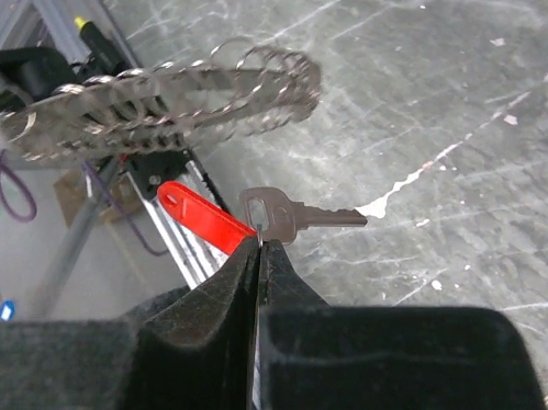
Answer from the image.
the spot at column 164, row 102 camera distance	6 in
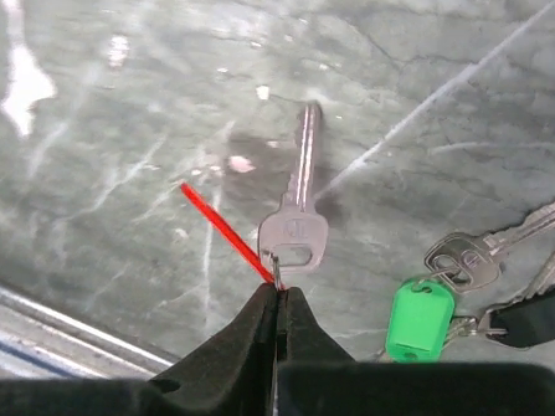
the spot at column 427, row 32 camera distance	5 in
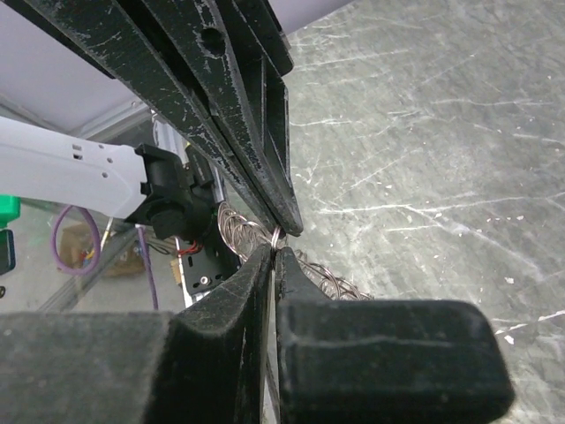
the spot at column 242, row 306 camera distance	3 in
